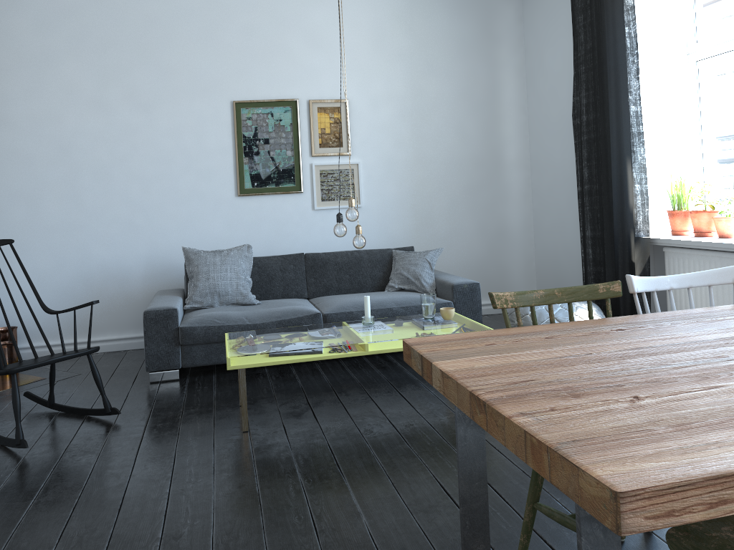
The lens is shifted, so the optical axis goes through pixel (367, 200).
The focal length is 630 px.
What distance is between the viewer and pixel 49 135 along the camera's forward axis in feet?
16.6

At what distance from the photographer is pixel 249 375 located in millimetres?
4185

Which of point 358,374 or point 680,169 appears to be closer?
point 358,374

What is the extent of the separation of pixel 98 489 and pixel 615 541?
2185 millimetres

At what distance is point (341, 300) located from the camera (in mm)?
4687

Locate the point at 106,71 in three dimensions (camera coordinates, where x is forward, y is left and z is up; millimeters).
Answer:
(5157, 2129, 1045)

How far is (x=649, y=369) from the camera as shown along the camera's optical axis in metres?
1.43

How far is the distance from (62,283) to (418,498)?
3795mm

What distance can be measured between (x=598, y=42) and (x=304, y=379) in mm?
3173

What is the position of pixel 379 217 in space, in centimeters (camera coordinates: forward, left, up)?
(567, -11, -16)

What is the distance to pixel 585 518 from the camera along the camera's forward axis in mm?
1123

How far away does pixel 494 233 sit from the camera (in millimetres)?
5928

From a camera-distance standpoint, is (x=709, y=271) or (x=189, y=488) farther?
(x=189, y=488)

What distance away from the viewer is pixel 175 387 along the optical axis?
401 centimetres

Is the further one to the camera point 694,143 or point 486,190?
point 486,190

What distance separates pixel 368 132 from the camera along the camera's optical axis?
18.6 ft

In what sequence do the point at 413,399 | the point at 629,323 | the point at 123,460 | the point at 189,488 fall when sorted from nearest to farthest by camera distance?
the point at 629,323
the point at 189,488
the point at 123,460
the point at 413,399

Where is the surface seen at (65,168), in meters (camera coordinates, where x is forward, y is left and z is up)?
(5.07, 2.42, 0.25)

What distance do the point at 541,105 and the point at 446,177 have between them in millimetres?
1082

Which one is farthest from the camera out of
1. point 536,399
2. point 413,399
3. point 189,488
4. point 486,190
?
point 486,190

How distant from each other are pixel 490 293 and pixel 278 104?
3.89m

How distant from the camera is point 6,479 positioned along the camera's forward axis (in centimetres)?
273

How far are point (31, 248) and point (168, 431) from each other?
257 centimetres
